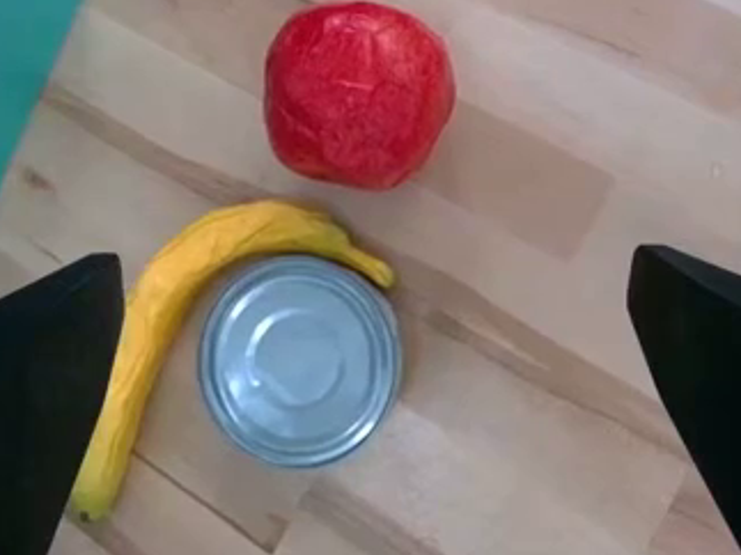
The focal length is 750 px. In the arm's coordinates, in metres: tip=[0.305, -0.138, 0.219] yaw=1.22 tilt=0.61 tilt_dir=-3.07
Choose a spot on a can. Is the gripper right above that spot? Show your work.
Can: at (299, 358)
Spot straight below the gripper: (492, 309)
Gap right in the picture ≈ -0.077 m
Gap up in the picture ≈ -0.020 m
Picture right, in the arm's axes = (cos(yaw), sin(yaw)) = (cos(1.22), sin(1.22)) = (0.344, 0.939)
Picture up, in the arm's axes = (-sin(yaw), cos(yaw)) = (-0.939, 0.344)
Move = gap right × picture right + gap up × picture up = -0.077 × (0.344, 0.939) + (-0.020) × (-0.939, 0.344) = (-0.008, -0.079) m
Target = tip + move = (0.305, -0.138) + (-0.008, -0.079) = (0.297, -0.217) m
Length of the move = √((-0.008)² + (-0.079)²) = 0.079 m
Lined up (within 0.02 m)? 0.079 ≥ 0.02, so no
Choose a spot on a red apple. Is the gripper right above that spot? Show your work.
Red apple: at (359, 95)
Spot straight below the gripper: (492, 309)
Gap right in the picture ≈ -0.040 m
Gap up in the picture ≈ 0.078 m
Picture right, in the arm's axes = (cos(yaw), sin(yaw)) = (cos(1.22), sin(1.22)) = (0.344, 0.939)
Picture up, in the arm's axes = (-sin(yaw), cos(yaw)) = (-0.939, 0.344)
Move = gap right × picture right + gap up × picture up = -0.040 × (0.344, 0.939) + 0.078 × (-0.939, 0.344) = (-0.087, -0.011) m
Target = tip + move = (0.305, -0.138) + (-0.087, -0.011) = (0.218, -0.149) m
Length of the move = √((-0.087)² + (-0.011)²) = 0.088 m
Lined up (within 0.02 m)? 0.088 ≥ 0.02, so no
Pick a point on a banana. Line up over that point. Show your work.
Banana: at (168, 329)
Spot straight below the gripper: (492, 309)
Gap right in the picture ≈ -0.138 m
Gap up in the picture ≈ -0.008 m
Picture right, in the arm's axes = (cos(yaw), sin(yaw)) = (cos(1.22), sin(1.22)) = (0.344, 0.939)
Picture up, in the arm's axes = (-sin(yaw), cos(yaw)) = (-0.939, 0.344)
Move = gap right × picture right + gap up × picture up = -0.138 × (0.344, 0.939) + (-0.008) × (-0.939, 0.344) = (-0.040, -0.132) m
Target = tip + move = (0.305, -0.138) + (-0.040, -0.132) = (0.265, -0.270) m
Length of the move = √((-0.040)² + (-0.132)²) = 0.138 m
Lined up to begin with (within 0.02 m)? 0.138 ≥ 0.02, so no
